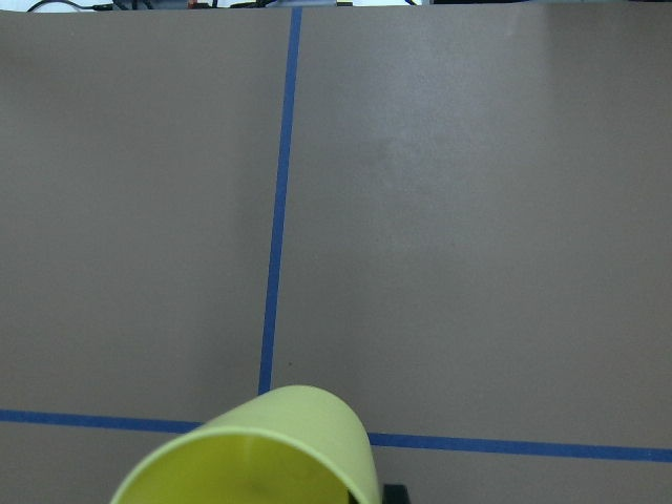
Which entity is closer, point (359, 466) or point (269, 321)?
point (359, 466)

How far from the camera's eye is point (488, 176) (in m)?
0.43

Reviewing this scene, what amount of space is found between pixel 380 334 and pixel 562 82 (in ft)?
0.94

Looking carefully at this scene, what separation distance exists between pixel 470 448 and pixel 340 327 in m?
0.14

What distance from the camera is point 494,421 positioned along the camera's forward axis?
39.5 cm

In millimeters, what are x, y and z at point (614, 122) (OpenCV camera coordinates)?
(251, -115, 436)

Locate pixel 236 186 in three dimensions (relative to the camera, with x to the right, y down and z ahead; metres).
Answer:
(-0.092, -0.059, 0.449)

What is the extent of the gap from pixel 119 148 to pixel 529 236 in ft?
1.27

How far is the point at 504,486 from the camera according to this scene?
1.263 feet

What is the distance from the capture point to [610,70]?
0.45 metres

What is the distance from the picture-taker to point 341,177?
443 mm

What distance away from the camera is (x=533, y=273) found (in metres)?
0.41

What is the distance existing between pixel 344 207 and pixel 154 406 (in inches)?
9.41

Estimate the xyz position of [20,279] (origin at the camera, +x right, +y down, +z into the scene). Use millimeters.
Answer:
(-291, 27, 445)

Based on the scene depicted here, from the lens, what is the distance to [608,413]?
39.0cm

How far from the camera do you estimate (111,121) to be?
0.47 metres

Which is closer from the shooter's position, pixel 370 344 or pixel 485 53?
pixel 370 344

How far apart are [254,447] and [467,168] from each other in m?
0.33

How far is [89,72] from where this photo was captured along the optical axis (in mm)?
481

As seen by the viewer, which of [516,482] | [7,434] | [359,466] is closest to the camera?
[359,466]

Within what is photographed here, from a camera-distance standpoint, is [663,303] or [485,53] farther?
[485,53]

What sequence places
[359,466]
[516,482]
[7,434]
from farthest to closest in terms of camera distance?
1. [7,434]
2. [516,482]
3. [359,466]

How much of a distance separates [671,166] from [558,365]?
0.20 meters
